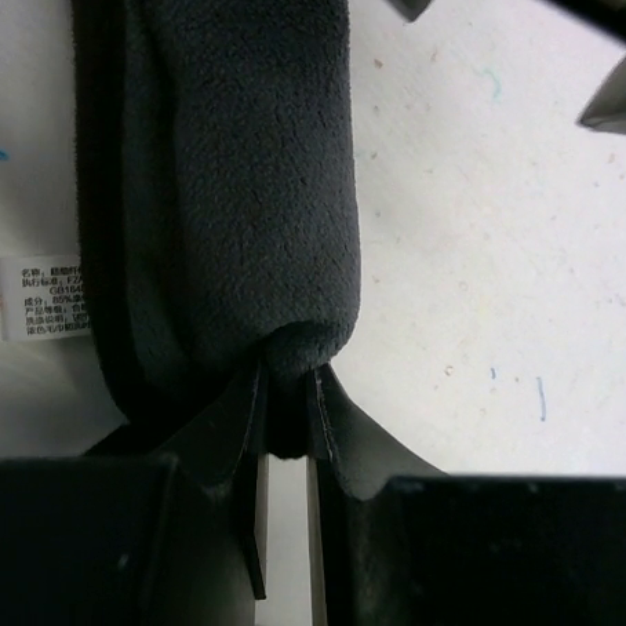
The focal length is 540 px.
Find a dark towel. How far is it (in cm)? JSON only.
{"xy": [218, 215], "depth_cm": 12.3}
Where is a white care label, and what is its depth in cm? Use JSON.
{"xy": [40, 287], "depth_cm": 13.5}
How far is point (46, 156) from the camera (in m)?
0.132
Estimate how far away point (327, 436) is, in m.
0.089
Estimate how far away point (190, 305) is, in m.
0.128
